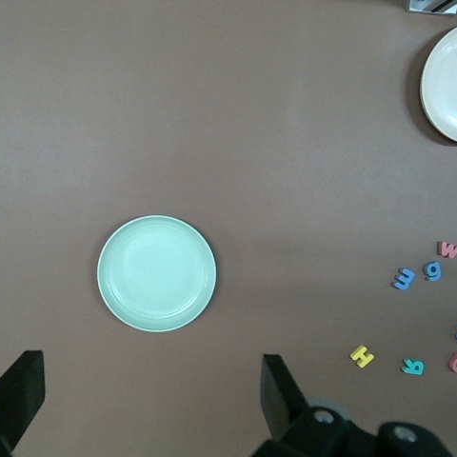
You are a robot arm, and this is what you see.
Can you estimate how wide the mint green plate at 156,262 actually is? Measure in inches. 7.8 inches
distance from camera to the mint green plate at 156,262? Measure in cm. 63.9 centimetres
